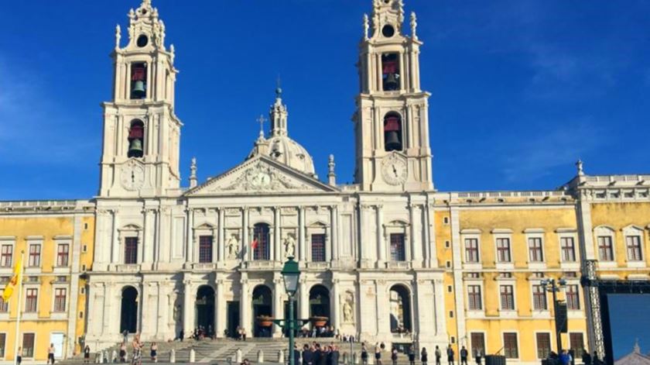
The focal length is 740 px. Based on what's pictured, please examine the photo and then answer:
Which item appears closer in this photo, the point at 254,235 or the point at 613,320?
the point at 613,320

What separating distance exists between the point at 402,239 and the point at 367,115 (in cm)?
905

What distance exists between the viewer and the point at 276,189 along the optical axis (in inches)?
1966

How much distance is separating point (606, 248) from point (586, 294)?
3.56m

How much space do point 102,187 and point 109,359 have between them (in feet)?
42.1

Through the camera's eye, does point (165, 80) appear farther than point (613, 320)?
Yes

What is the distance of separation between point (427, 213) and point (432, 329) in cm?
764

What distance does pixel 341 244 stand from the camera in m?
49.0

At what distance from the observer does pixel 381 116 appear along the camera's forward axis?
5128 cm

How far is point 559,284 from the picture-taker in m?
35.1

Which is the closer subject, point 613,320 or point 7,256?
point 613,320

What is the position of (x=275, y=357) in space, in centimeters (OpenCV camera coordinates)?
(-281, 986, 4144)

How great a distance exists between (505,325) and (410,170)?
12.0 m

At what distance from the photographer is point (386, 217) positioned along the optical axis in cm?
4938

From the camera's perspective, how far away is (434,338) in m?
46.8

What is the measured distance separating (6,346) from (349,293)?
74.4ft

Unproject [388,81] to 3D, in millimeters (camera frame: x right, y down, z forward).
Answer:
(4546, -7163, 52344)

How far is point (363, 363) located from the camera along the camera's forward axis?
39750 millimetres

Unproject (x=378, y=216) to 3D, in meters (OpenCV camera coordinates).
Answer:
(3.55, 2.28, 49.28)

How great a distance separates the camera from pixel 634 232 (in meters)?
48.2

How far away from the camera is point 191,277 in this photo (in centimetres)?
4853
